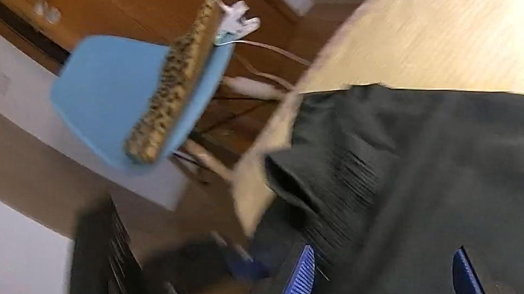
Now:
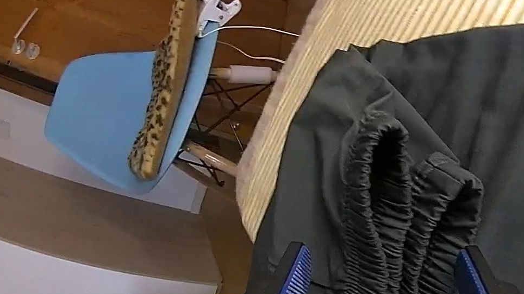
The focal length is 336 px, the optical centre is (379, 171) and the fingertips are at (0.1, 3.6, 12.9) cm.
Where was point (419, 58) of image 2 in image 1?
[403, 104]
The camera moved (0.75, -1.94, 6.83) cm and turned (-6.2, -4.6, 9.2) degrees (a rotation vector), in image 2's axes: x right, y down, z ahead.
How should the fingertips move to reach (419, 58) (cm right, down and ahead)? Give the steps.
Match in image 1: (403, 104)
Lens distortion: small
Without the rotation = (403, 104) rotated by (6.2, 4.6, -9.2) degrees = (417, 59)
Shift in x = 417 - 419 = -2 px, too small to triangulate
Estimated depth ≈ 19.8 cm
Right of the camera ≈ 2.5 cm
Down from the camera ≈ -6.9 cm
Offset = (right, down, depth) - fingertips = (2.5, -6.9, 19.8) - (0.1, 3.6, 12.9) = (2.4, -10.5, 6.9) cm
Would the fingertips close on that exact spot? no
